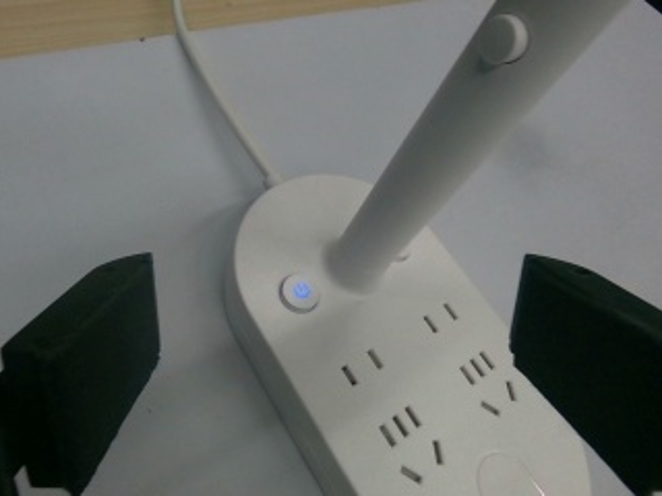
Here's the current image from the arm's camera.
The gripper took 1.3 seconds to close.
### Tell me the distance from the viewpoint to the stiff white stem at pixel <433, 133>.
4.8 in

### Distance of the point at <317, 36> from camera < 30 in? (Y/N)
Y

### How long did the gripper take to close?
The gripper took 1.3 seconds to close.

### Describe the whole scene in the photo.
A white base with several power sockets and a thick upright stem sits on a pale surface, with a cord running from its back. A round power button on the base glows blue. Two dark gripper fingers reach in from the left and right sides.

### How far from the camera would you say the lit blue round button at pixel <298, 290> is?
6.9 in

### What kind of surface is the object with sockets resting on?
A plain, pale flat surface

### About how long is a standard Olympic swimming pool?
A standard Olympic swimming pool is 50 metres long.

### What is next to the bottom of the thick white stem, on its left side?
A round button with a blue light

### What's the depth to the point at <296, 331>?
6.6 in

